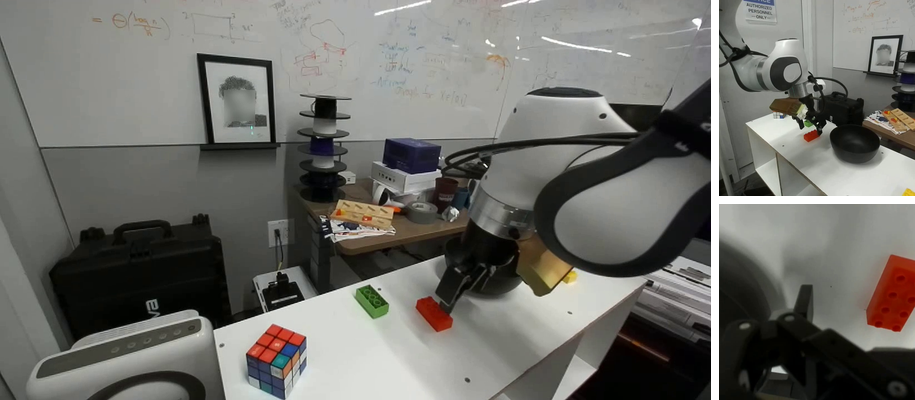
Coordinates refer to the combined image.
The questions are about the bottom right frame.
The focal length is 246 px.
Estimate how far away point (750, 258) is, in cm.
21.1
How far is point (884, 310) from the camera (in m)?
0.207
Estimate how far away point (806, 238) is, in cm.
19.7
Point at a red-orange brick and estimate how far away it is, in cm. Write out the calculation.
Location: (901, 293)
Endpoints: (883, 328), (913, 260)
Size in pixels = √((913 − 883)² + (328 − 260)²) = 74 px
Actual size ≈ 6.4 cm
Depth = focal length × actual size / size in pixels = 246 × 6.4 / 74 = 21.3 cm
